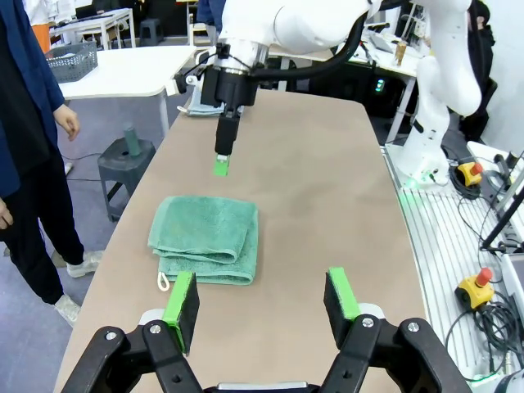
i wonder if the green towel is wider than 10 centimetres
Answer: yes
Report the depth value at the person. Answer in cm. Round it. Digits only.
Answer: 65
